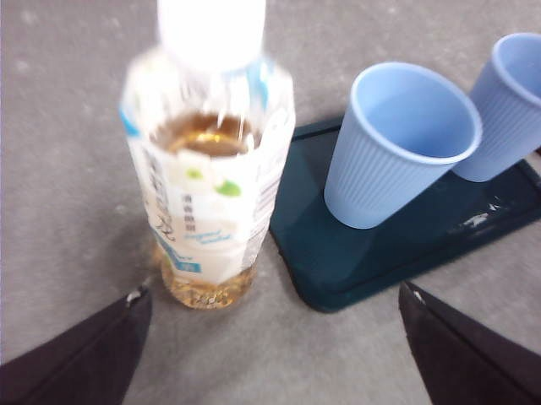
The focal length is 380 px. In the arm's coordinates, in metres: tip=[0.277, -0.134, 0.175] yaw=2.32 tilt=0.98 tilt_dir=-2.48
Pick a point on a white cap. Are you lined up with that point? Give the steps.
White cap: at (213, 35)
Where the gripper would land if lowered straight down: (250, 387)
Error right in the picture: about -0.024 m
Error up in the picture: about 0.049 m
Picture right, in the arm's axes = (cos(yaw), sin(yaw)) = (cos(2.32), sin(2.32)) = (-0.681, 0.732)
Picture up, in the arm's axes = (-sin(yaw), cos(yaw)) = (-0.732, -0.681)
Move = error right * picture right + error up * picture up = -0.024 * (-0.681, 0.732) + 0.049 * (-0.732, -0.681) = (-0.020, -0.051) m
Goal = tip + move = (0.277, -0.134) + (-0.020, -0.051) = (0.257, -0.185) m
Length of the move = sqrt((-0.020)^2 + (-0.051)^2) = 0.055 m
Lined up (within 0.02 m)? 0.055 >= 0.02, so no
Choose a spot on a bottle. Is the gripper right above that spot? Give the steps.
Bottle: at (207, 109)
Where the gripper would land if lowered straight down: (250, 387)
Error right in the picture: about -0.027 m
Error up in the picture: about 0.049 m
Picture right, in the arm's axes = (cos(yaw), sin(yaw)) = (cos(2.32), sin(2.32)) = (-0.681, 0.732)
Picture up, in the arm's axes = (-sin(yaw), cos(yaw)) = (-0.732, -0.681)
Move = error right * picture right + error up * picture up = -0.027 * (-0.681, 0.732) + 0.049 * (-0.732, -0.681) = (-0.017, -0.053) m
Goal = tip + move = (0.277, -0.134) + (-0.017, -0.053) = (0.260, -0.187) m
Length of the move = sqrt((-0.017)^2 + (-0.053)^2) = 0.056 m
Lined up (within 0.02 m)? 0.056 >= 0.02, so no
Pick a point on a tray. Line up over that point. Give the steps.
Tray: at (339, 263)
Where the gripper would land if lowered straight down: (250, 387)
Error right in the picture: about 0.065 m
Error up in the picture: about 0.087 m
Picture right, in the arm's axes = (cos(yaw), sin(yaw)) = (cos(2.32), sin(2.32)) = (-0.681, 0.732)
Picture up, in the arm's axes = (-sin(yaw), cos(yaw)) = (-0.732, -0.681)
Move = error right * picture right + error up * picture up = 0.065 * (-0.681, 0.732) + 0.087 * (-0.732, -0.681) = (-0.108, -0.012) m
Goal = tip + move = (0.277, -0.134) + (-0.108, -0.012) = (0.169, -0.146) m
Length of the move = sqrt((-0.108)^2 + (-0.012)^2) = 0.109 m
Already lined up (within 0.02 m)? 0.109 >= 0.02, so no
